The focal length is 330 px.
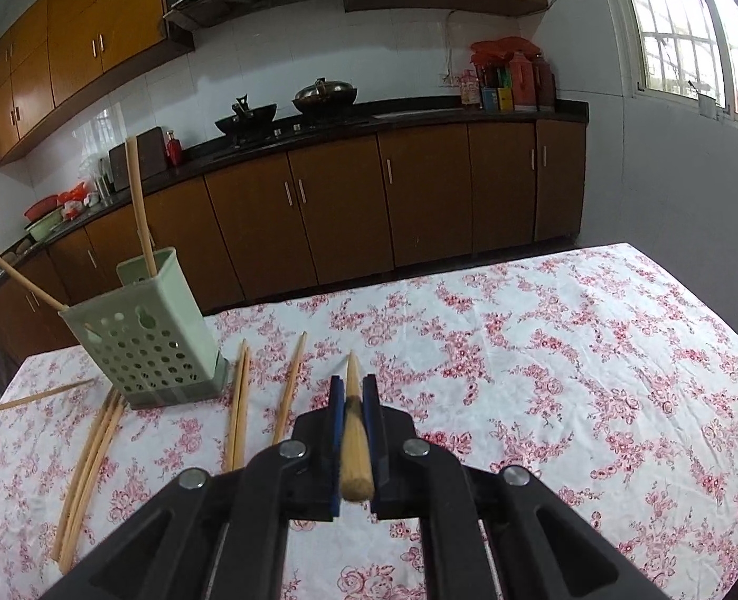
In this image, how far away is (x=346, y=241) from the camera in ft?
4.830

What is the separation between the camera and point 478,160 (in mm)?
1338

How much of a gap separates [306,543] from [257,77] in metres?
1.981

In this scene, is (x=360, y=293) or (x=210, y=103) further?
(x=210, y=103)

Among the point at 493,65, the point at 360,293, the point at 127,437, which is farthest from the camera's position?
the point at 493,65

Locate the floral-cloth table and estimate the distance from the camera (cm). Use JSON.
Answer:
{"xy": [566, 385], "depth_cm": 24.8}

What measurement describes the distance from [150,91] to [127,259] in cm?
105.8

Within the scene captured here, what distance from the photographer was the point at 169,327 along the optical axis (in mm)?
237

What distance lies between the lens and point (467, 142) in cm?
128.9

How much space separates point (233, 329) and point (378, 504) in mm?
360

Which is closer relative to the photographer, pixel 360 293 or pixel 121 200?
pixel 360 293

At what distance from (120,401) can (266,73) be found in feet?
5.975

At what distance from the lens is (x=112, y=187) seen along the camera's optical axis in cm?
150.8

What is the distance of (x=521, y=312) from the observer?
341 mm

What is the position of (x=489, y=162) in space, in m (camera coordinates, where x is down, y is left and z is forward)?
(-0.639, -0.566, 1.349)

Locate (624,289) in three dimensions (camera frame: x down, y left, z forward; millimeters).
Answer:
(-17, -358, 349)

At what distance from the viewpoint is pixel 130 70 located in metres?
1.065

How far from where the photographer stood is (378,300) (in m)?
0.397
